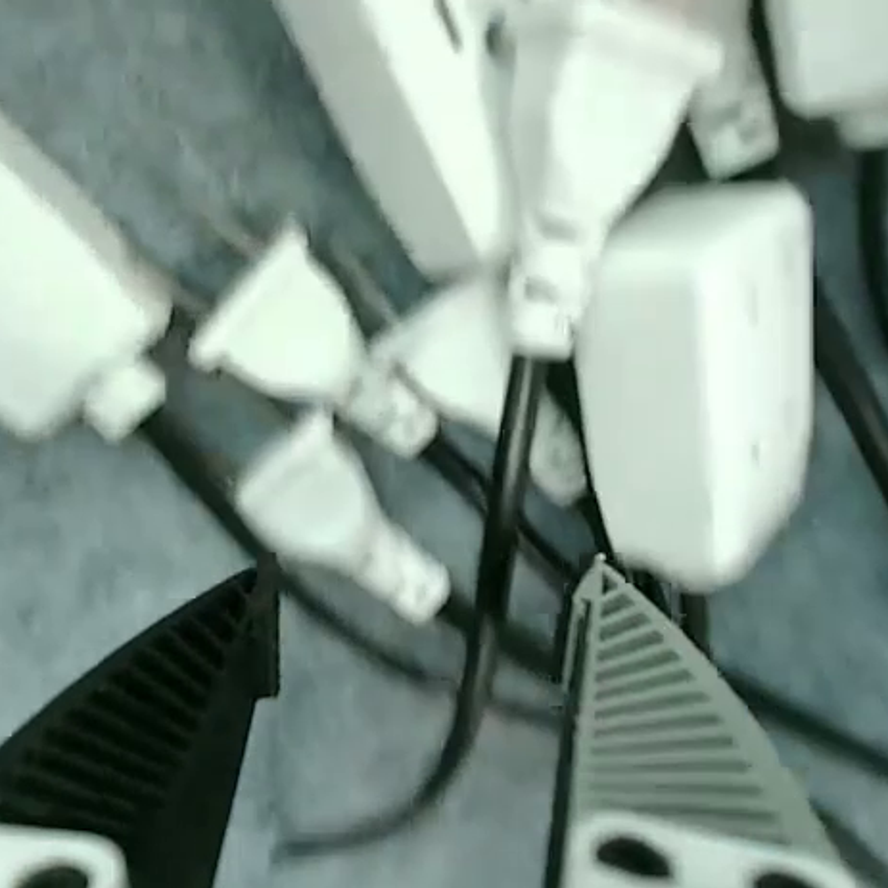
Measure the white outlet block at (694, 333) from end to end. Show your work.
Real span ≈ 5.6 cm
Edge pixels: (694, 188), (694, 589)
Apparent span = 589 - 188 = 401 px
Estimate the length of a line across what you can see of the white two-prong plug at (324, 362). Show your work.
Real span ≈ 4.0 cm
Edge pixels: (235, 286), (422, 445)
Apparent span = sqrt((422 - 235)^2 + (445 - 286)^2) = 245 px
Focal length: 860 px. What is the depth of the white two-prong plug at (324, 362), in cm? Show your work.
Depth = focal length * real span / apparent span = 860 * 4.0 / 245 = 14.0 cm
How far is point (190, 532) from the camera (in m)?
0.152
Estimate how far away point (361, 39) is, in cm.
10.6
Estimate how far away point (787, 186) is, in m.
0.126
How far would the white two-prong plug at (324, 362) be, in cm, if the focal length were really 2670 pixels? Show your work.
Depth = focal length * real span / apparent span = 2670 * 4.0 / 245 = 43.6 cm
